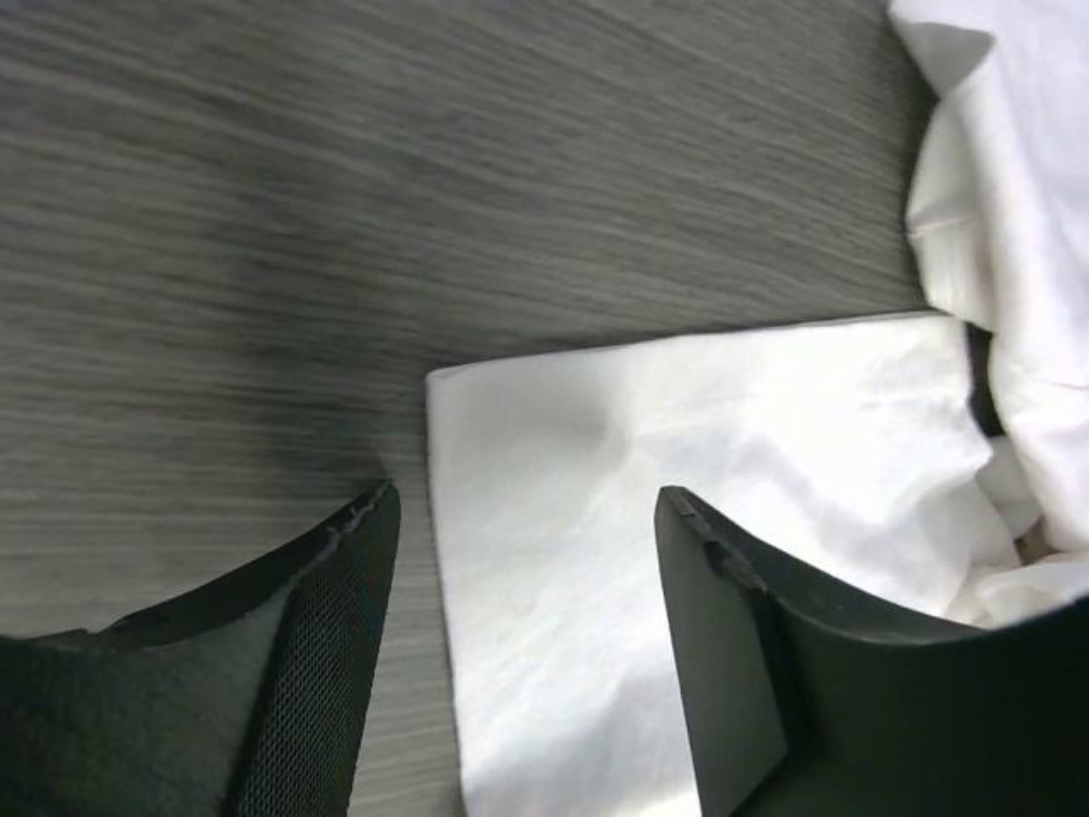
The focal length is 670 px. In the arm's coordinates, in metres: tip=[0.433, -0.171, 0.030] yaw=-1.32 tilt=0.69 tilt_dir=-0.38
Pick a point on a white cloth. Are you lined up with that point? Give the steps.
White cloth: at (715, 460)
Where the gripper would land if lowered vertically: (504, 469)
Gap right in the picture ≈ 0.065 m
Gap up in the picture ≈ -0.009 m
Picture right, in the arm's axes = (cos(yaw), sin(yaw)) = (cos(-1.32), sin(-1.32)) = (0.248, -0.969)
Picture up, in the arm's axes = (-sin(yaw), cos(yaw)) = (0.969, 0.248)
Move = gap right × picture right + gap up × picture up = 0.065 × (0.248, -0.969) + (-0.009) × (0.969, 0.248) = (0.007, -0.065) m
Goal = tip + move = (0.433, -0.171) + (0.007, -0.065) = (0.440, -0.236) m
Length of the move = √(0.007² + (-0.065)²) = 0.065 m
Lined up (within 0.02 m)? 0.065 ≥ 0.02, so no
